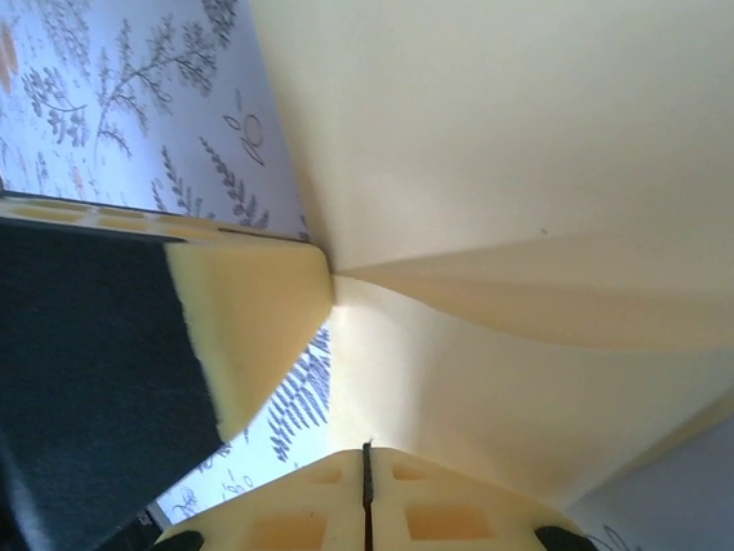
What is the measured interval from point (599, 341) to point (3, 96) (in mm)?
402

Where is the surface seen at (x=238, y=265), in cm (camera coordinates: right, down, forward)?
(-2.1, -0.2, 8.3)

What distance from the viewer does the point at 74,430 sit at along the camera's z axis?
74 millimetres

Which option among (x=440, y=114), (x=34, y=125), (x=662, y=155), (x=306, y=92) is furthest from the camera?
(x=34, y=125)

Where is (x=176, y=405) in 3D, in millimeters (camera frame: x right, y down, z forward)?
(-30, 21, 79)

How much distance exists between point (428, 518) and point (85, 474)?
0.052m

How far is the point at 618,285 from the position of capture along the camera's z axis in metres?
0.065

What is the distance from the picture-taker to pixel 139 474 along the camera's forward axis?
0.079m

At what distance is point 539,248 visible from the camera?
7.2 cm

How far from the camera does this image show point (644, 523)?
2.82 inches

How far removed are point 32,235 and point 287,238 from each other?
57mm

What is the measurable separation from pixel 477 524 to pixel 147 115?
0.504ft

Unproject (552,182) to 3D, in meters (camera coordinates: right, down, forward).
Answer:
(0.025, -0.013, 0.068)

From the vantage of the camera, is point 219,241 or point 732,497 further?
point 219,241

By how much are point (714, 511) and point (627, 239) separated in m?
0.037

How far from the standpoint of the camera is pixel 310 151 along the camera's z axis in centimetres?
10.5

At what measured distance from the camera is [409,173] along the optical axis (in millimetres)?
86

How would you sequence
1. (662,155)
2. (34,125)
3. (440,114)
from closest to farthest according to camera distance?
(662,155) → (440,114) → (34,125)

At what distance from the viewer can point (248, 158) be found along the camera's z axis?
12.4cm

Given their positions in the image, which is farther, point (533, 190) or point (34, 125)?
point (34, 125)

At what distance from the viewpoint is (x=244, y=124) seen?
0.396 feet

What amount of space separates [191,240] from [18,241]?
0.076 ft
